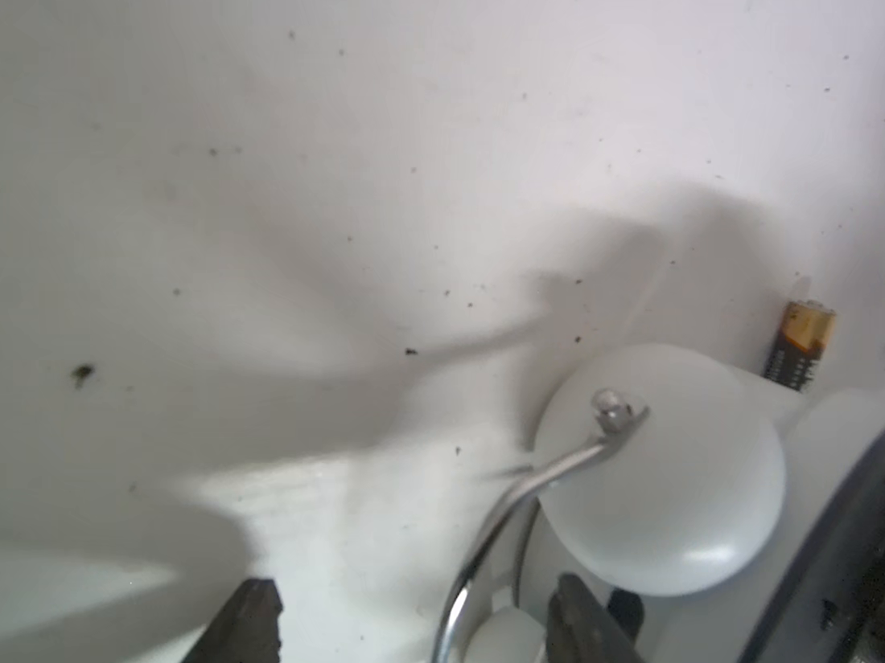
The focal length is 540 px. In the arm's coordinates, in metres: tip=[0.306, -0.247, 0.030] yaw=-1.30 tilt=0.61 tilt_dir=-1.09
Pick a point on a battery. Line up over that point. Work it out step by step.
Battery: pixel (803, 337)
Going straight down, the gripper lands at: (359, 527)
Error right in the picture ≈ 0.171 m
Error up in the picture ≈ 0.000 m
Picture right, in the arm's axes = (cos(yaw), sin(yaw)) = (cos(-1.30), sin(-1.30)) = (0.267, -0.964)
Picture up, in the arm's axes = (-sin(yaw), cos(yaw)) = (0.964, 0.267)
Move = error right × picture right + error up × picture up = 0.171 × (0.267, -0.964) + 0.000 × (0.964, 0.267) = (0.046, -0.165) m
Target = tip + move = (0.306, -0.247) + (0.046, -0.165) = (0.352, -0.412) m
Distance to move = √(0.046² + (-0.165)²) = 0.171 m
Lined up already (within 0.02 m)? 0.171 ≥ 0.02, so no
